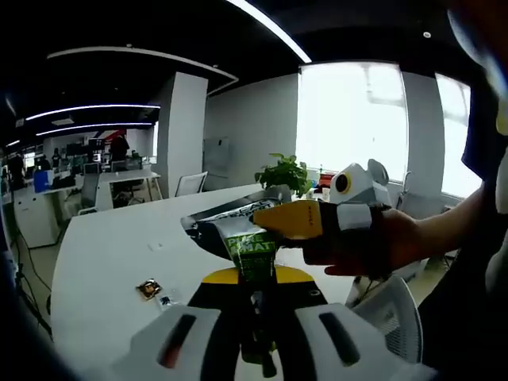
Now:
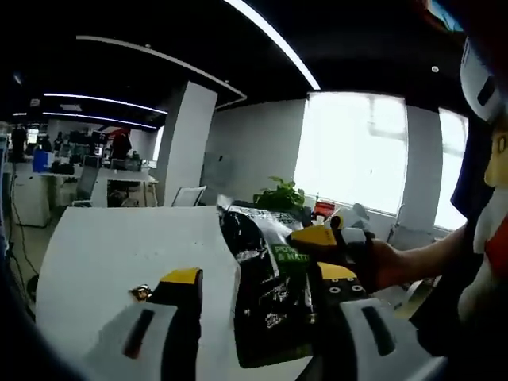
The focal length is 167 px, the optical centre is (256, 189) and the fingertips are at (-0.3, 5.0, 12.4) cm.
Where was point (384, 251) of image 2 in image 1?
[399, 221]
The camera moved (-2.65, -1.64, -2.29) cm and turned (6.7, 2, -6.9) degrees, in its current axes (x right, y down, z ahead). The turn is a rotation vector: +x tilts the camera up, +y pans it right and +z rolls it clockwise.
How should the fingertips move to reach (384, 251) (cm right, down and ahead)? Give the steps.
Match in image 1: (399, 221)
Lens distortion: too large to triangulate
Depth by eye: about 17.4 cm
Right of the camera: about 18.2 cm
Down from the camera: about 8.8 cm
From the fingertips = (right, down, depth) - fingertips = (18.2, 8.8, 17.4) - (-0.3, 5.0, 12.4) = (18.5, 3.8, 5.0) cm
Would the fingertips close on that exact spot? no
